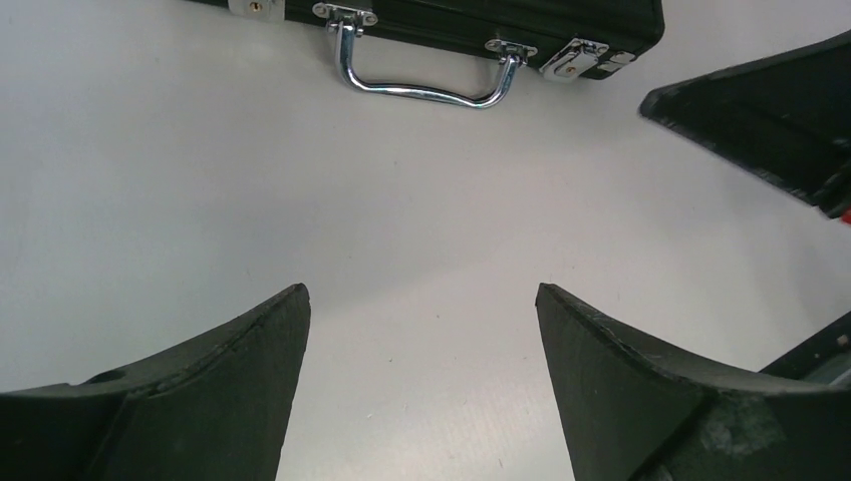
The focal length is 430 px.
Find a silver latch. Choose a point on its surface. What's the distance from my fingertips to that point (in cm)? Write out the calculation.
Where the fingertips would meet: at (423, 293), depth ≈ 14.9 cm
Silver latch: at (574, 60), depth ≈ 28.3 cm
Ahead = object depth - fingertip depth = 28.3 - 14.9 = 13.4 cm
Right of the fingertips ≈ 9.8 cm
Down from the fingertips ≈ -13.8 cm
Distance = √(ahead² + right² + down²) = √(13.4² + 9.8² + (-13.8)²) = 21.6 cm
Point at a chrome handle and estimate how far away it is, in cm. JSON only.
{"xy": [349, 19], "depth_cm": 23.8}
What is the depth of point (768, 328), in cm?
35.4
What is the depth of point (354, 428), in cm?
23.0
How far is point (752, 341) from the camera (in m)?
0.345
